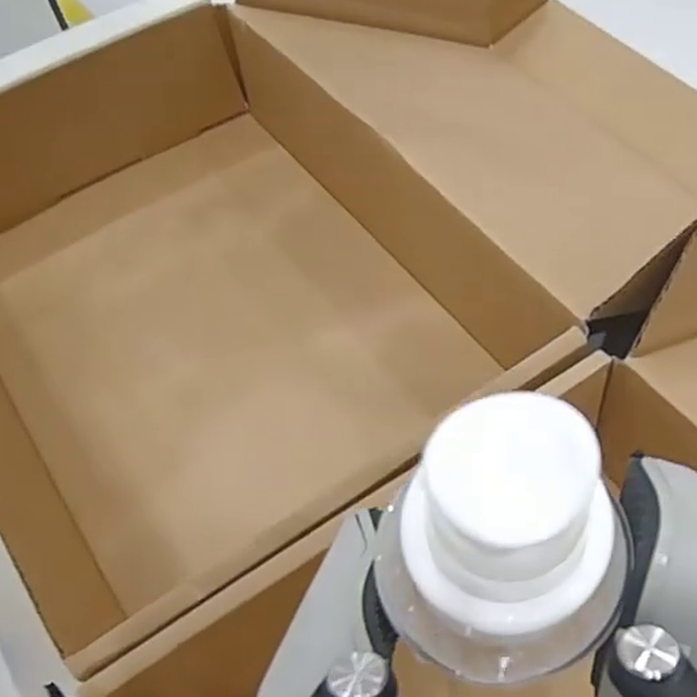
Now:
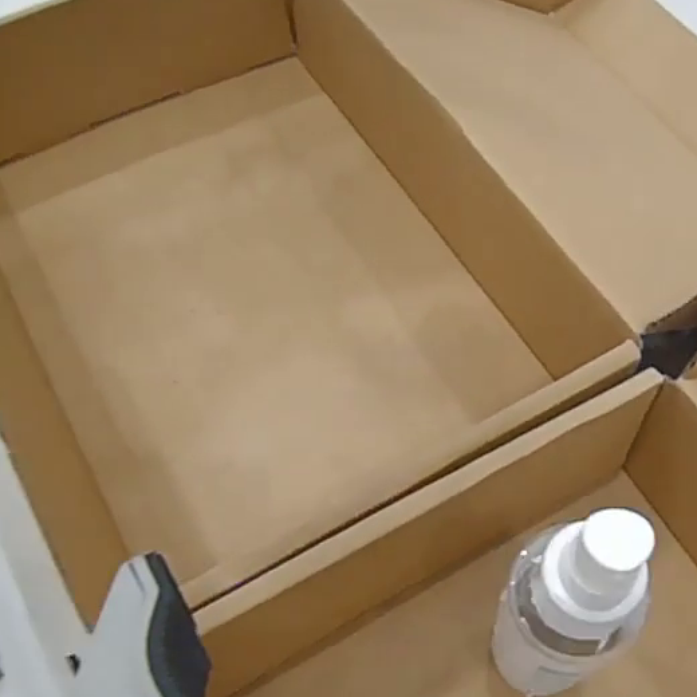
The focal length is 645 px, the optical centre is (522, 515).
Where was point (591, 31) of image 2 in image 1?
[530, 58]
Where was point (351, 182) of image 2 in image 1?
[308, 221]
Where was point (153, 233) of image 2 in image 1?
[123, 289]
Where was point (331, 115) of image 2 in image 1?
[285, 162]
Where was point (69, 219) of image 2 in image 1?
[43, 285]
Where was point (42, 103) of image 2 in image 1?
[11, 181]
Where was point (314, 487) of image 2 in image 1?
[289, 509]
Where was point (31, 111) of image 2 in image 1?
[1, 189]
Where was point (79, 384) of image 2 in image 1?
[59, 435]
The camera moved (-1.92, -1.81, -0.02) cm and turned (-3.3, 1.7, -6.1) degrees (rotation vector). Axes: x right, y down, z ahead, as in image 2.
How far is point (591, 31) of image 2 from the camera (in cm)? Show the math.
In image 1: (530, 58)
Lens distortion: too large to triangulate
Depth by eye ≈ 44.5 cm
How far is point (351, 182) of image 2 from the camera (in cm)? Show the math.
In image 1: (308, 221)
Lens distortion: small
Without the rotation = (308, 221) rotated by (3.3, -1.7, 6.1) degrees = (316, 148)
Disparity in x = 316 − 351 = -35 px
Pixels from centre = 316 − 522 = -206 px
Depth = (focal length × move right − pixels from centre × move ahead) ÷ disparity = (645 × (-1.92) − (-206) × (-0.02)) ÷ (-35) = (-1238.4 − 4.12) ÷ (-35) = -1242.52 ÷ (-35) = 35.5 cm
